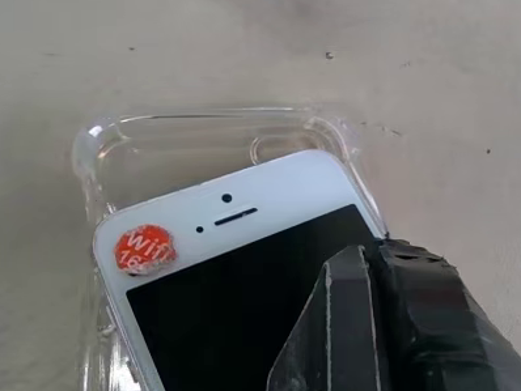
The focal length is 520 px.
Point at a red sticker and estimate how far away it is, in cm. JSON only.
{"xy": [144, 247], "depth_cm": 9.7}
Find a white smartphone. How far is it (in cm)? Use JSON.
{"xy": [211, 266], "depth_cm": 10.0}
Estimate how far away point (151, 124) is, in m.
0.118
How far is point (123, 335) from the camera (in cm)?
9.1
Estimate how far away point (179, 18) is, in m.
0.129
